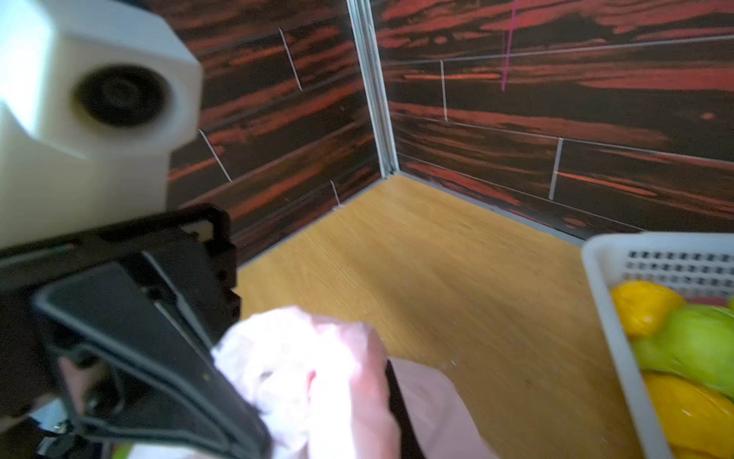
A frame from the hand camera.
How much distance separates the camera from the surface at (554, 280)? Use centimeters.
38.7
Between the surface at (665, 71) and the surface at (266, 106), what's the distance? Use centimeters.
63.7
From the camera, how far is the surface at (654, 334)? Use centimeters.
23.5
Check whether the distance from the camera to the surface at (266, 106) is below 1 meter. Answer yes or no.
yes
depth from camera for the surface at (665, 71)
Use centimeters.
27.9
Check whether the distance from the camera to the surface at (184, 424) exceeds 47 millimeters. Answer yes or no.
yes
